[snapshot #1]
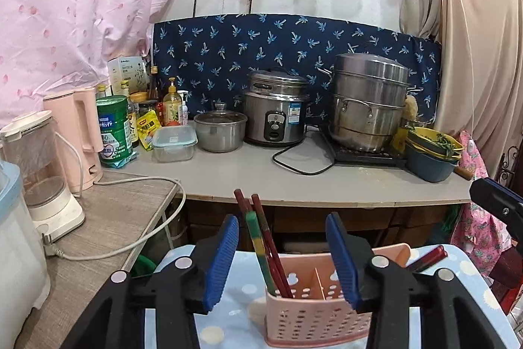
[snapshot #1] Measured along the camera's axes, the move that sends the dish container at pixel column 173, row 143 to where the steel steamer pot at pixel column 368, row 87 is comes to 601 mm right, 177 mm up and 25 mm forward.
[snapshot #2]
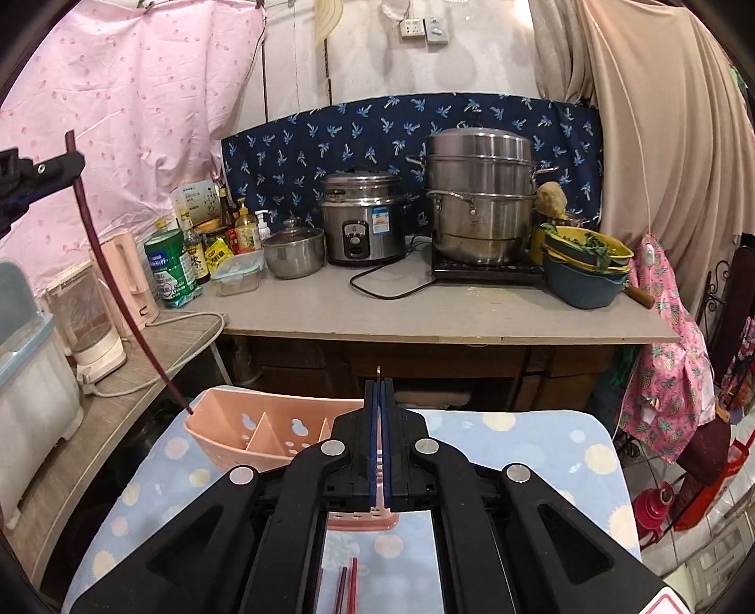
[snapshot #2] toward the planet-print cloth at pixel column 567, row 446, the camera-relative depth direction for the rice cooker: closer
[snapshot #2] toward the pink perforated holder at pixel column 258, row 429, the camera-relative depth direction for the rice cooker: closer
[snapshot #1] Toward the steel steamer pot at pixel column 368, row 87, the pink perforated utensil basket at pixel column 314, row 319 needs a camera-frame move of 238 mm right, 402 mm up and 453 mm forward.
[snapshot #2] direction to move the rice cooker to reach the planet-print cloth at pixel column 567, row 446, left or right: right
